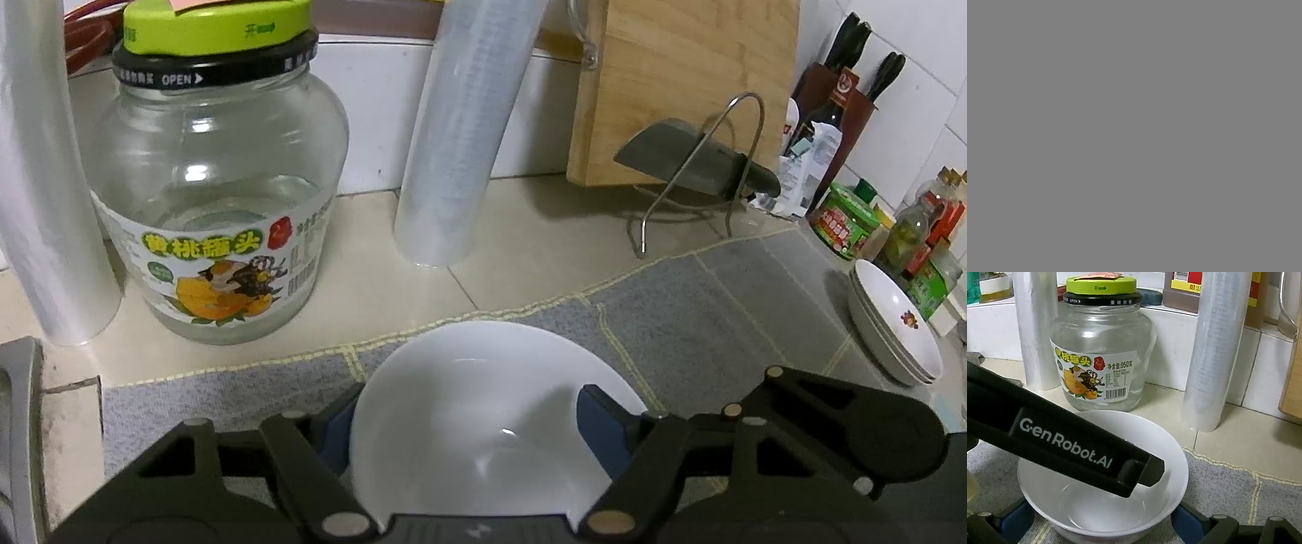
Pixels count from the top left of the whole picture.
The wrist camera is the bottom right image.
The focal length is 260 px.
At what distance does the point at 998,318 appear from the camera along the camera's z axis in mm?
383

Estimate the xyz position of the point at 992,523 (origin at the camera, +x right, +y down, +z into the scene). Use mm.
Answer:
(-58, 47, 86)

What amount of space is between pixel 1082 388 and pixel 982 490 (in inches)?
5.51

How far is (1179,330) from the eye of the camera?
309mm

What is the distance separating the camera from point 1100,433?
0.257 ft

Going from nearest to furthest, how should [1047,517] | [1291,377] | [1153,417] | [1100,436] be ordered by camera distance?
[1100,436], [1047,517], [1291,377], [1153,417]

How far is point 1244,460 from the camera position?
0.242 metres

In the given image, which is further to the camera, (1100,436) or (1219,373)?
(1219,373)

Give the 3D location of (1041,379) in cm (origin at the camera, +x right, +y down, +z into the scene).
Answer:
(-11.8, -3.9, 31.6)

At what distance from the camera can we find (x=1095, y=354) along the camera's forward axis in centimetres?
23.4

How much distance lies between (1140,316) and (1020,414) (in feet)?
0.705

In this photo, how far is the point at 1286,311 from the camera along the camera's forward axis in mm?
209

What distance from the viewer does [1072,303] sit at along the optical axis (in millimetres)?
230

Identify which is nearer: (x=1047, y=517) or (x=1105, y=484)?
(x=1105, y=484)

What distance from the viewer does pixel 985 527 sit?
0.071 metres

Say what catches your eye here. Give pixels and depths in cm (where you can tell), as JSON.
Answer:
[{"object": "white bowl", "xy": [1077, 508], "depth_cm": 16.7}, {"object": "glass jar", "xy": [1101, 353]}]

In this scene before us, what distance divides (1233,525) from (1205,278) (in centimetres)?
20.2

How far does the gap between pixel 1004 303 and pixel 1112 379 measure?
0.270 meters
